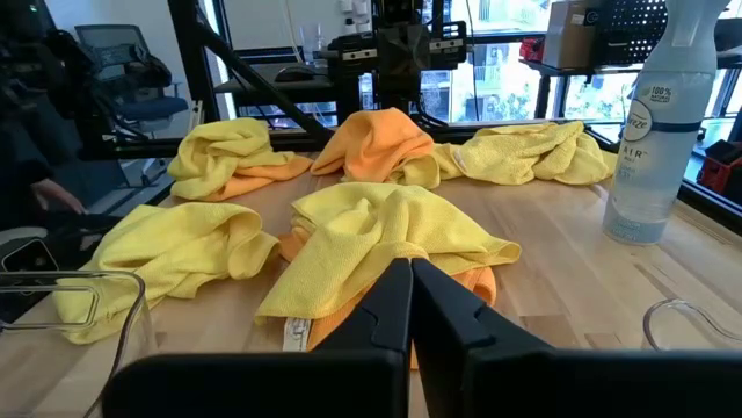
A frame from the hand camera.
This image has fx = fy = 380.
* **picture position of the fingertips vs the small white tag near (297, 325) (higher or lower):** Higher
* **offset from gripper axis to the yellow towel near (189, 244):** 20.4 centimeters to the left / 11.2 centimeters down
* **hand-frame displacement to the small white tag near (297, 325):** 7.6 centimeters to the left / 13.8 centimeters down / 15.6 centimeters forward
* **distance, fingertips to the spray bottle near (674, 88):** 35.9 centimeters
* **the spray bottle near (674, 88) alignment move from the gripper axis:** 25.2 centimeters to the right / 4.0 centimeters up
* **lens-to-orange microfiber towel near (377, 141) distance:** 54.1 centimeters
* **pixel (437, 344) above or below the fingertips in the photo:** Below
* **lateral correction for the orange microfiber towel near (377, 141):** Left
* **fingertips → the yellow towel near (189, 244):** 34.3 centimeters
